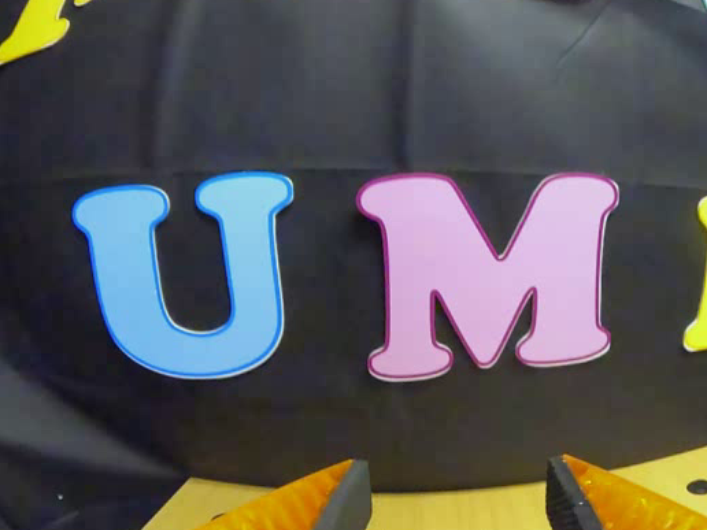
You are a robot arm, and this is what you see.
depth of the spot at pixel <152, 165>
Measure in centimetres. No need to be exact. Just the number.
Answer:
60
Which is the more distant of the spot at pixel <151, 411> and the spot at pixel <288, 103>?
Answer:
spot at pixel <151, 411>
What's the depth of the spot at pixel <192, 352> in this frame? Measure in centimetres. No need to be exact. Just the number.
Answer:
63
